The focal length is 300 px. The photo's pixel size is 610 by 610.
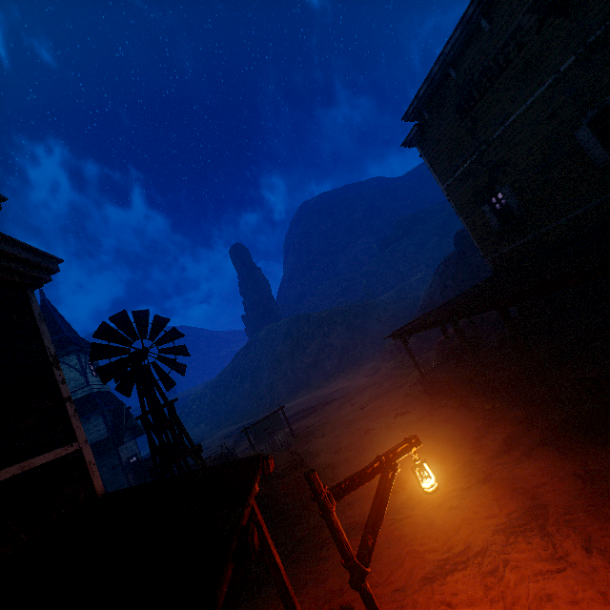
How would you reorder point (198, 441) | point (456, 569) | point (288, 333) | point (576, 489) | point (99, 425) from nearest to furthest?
point (456, 569) < point (576, 489) < point (99, 425) < point (198, 441) < point (288, 333)

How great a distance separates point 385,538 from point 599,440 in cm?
552

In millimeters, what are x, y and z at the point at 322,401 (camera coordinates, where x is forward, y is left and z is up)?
(29984, -1733, -9511)

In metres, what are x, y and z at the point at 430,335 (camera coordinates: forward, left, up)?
(29.86, -12.27, -2.94)

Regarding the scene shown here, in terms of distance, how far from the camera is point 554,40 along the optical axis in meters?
9.10

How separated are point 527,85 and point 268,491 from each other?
16.6 m

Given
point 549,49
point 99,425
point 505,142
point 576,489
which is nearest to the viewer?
point 576,489

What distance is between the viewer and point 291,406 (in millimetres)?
37281

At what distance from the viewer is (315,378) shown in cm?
4575

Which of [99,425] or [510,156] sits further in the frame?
[99,425]

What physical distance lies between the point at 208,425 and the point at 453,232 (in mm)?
64600

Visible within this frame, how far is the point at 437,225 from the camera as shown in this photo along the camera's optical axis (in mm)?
69375

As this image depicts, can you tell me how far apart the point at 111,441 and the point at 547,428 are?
2630 centimetres

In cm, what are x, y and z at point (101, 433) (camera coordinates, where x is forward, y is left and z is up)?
(2300, 1535, -967)

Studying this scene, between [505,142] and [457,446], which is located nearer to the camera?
[457,446]

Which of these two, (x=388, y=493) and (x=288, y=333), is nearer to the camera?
(x=388, y=493)

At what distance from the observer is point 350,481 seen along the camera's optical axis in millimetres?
3994

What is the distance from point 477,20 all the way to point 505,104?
9.65 feet

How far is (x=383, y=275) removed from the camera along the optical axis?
7762 cm

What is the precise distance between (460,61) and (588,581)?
1534 cm

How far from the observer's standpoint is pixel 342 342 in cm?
4709

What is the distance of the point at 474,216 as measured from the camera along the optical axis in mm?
13828

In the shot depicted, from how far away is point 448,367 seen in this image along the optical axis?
15766 millimetres
